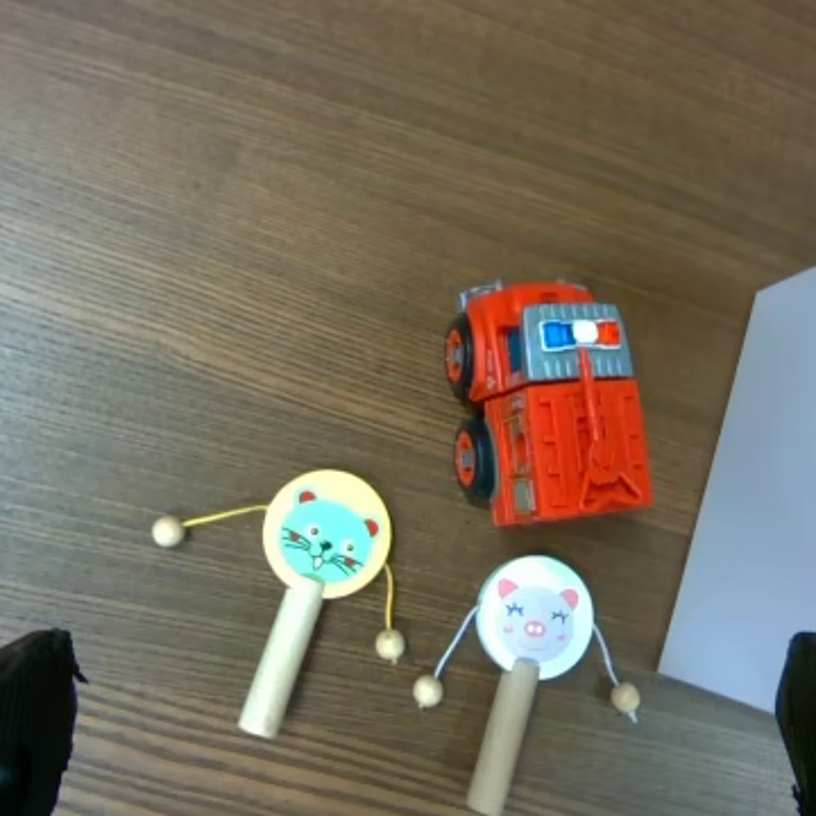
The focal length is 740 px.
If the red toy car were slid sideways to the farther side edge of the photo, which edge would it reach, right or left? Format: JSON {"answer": "left"}
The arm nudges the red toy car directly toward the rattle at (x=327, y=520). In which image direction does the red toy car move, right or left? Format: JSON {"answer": "left"}
